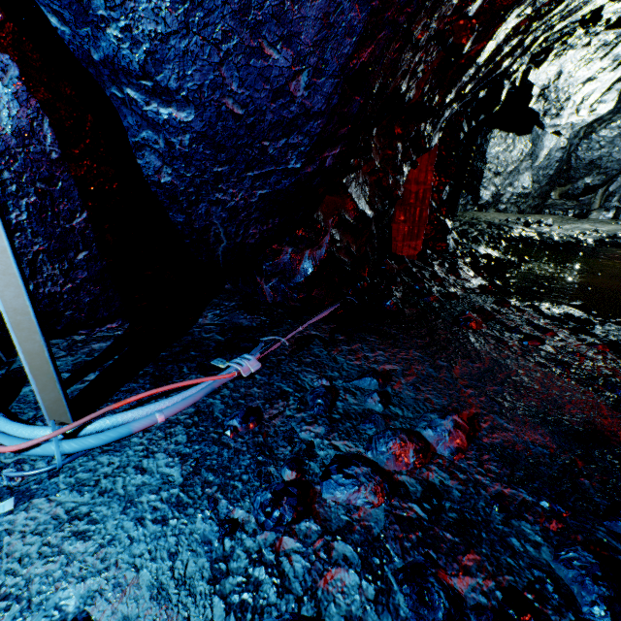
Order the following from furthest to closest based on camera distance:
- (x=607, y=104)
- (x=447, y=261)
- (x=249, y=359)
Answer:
1. (x=607, y=104)
2. (x=447, y=261)
3. (x=249, y=359)

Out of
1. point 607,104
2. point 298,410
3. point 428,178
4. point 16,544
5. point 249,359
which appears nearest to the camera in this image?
point 16,544

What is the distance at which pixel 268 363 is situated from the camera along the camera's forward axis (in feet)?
8.52

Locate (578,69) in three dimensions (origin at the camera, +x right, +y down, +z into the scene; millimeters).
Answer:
(5677, -5102, 6570)

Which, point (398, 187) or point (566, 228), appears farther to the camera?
point (566, 228)

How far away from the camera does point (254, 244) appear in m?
3.07

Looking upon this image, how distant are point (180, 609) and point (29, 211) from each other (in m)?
2.34

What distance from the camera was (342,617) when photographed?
3.61ft

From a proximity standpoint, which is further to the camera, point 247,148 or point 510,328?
point 510,328

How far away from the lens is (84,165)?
6.81 ft

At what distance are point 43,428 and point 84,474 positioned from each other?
0.44 meters

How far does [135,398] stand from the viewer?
6.54 feet

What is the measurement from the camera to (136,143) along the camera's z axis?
2.01 m

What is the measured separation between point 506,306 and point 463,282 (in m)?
0.90

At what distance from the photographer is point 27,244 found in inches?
82.4

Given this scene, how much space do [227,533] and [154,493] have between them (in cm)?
44

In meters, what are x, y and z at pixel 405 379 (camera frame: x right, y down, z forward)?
(0.74, 0.54, 2.43)

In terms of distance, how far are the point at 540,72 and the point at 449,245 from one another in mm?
3973

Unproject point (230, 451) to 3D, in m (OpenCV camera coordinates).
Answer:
(-0.45, 0.79, 1.75)

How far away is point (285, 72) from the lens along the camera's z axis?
1658mm

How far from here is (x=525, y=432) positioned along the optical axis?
1932 mm

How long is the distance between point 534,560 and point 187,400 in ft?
6.45
